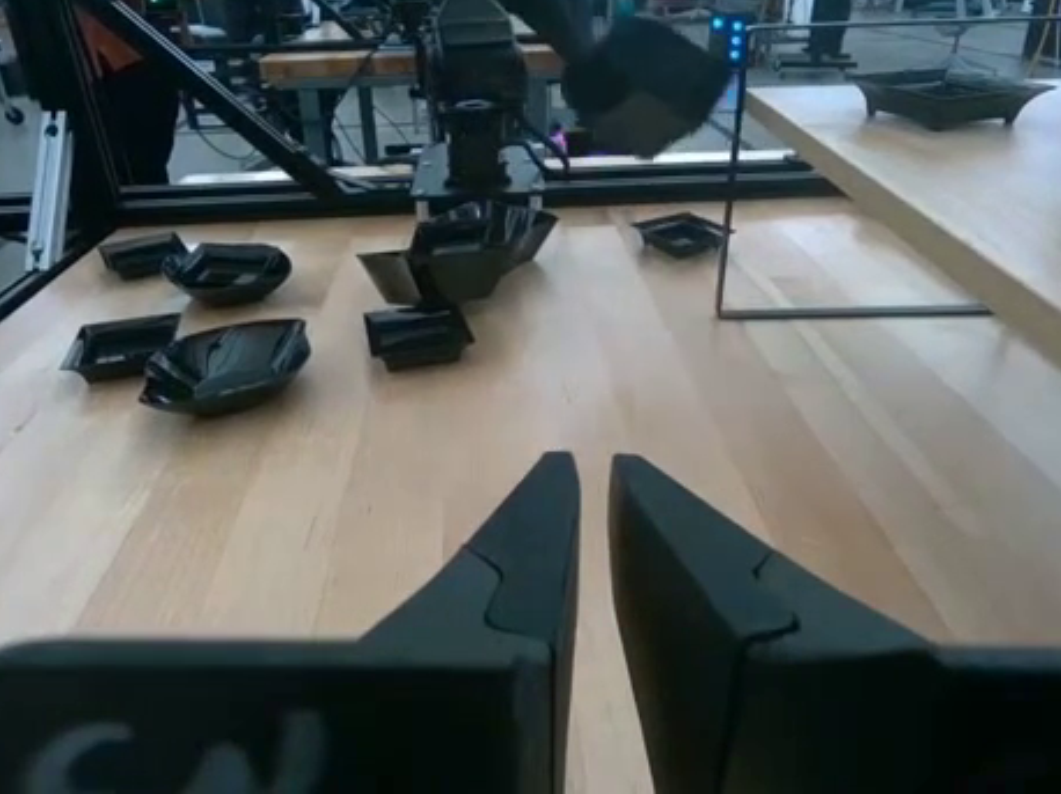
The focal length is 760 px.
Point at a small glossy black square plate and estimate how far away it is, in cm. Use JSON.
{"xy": [228, 366], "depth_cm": 42.9}
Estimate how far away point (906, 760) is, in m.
0.04
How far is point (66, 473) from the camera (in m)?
0.38
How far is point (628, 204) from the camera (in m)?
0.73
